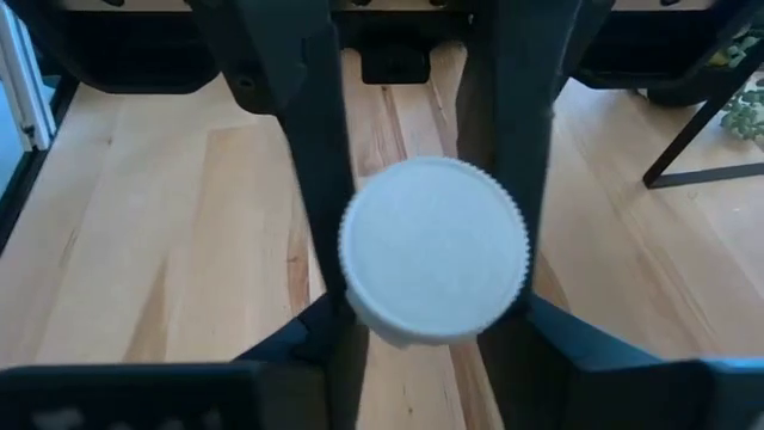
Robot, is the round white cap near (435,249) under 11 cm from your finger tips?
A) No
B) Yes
B) Yes

